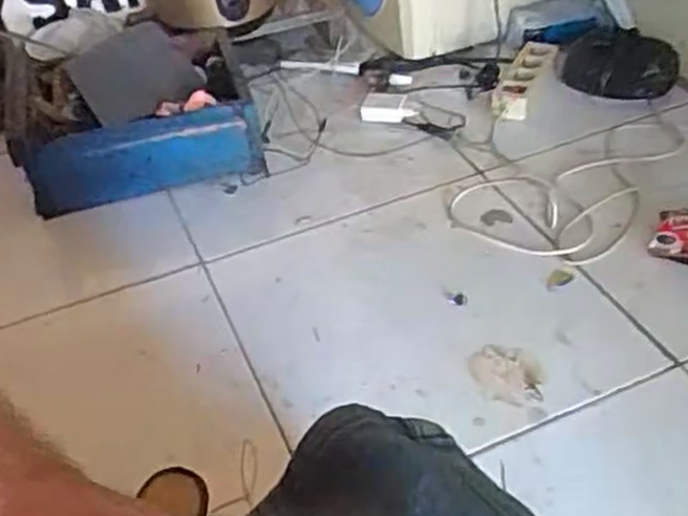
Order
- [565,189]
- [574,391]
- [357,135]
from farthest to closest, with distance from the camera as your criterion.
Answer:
[357,135] > [565,189] > [574,391]

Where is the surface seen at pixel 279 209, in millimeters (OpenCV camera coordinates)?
(-85, -64, 1080)

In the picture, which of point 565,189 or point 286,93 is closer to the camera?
point 565,189

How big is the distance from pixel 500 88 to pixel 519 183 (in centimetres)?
22.6

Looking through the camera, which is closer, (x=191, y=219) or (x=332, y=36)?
(x=191, y=219)

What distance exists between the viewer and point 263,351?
36.53 inches

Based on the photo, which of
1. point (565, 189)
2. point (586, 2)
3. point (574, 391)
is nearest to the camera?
point (574, 391)

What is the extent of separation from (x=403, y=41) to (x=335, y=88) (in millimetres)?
152

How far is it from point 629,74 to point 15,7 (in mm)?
984

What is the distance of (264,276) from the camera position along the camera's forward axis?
1.008 metres

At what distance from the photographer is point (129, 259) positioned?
1057mm

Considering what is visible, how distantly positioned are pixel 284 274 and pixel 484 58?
578mm

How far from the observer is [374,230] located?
40.88 inches

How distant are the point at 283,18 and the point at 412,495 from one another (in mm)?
1183

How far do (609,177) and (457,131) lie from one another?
22.6cm

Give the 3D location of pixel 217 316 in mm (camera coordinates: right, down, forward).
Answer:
(-148, 68, 963)

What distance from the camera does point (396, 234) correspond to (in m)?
1.025

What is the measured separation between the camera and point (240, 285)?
1.000 meters

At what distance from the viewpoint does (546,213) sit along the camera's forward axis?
1012mm

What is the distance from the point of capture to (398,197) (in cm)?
107.6

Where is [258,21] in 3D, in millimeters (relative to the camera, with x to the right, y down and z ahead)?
(-137, -380, 1316)

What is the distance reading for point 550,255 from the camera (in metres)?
0.966

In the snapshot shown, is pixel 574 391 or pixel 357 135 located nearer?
pixel 574 391
